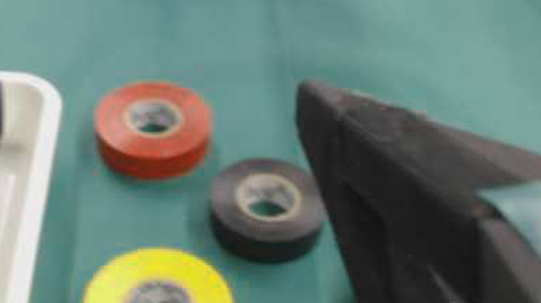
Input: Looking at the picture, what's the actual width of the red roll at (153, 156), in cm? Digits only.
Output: 7.3
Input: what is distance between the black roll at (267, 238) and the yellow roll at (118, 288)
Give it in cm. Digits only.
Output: 8.8
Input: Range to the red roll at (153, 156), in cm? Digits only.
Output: 53.9
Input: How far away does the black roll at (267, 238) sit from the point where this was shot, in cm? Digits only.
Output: 48.3
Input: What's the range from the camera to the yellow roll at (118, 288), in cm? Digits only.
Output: 45.4
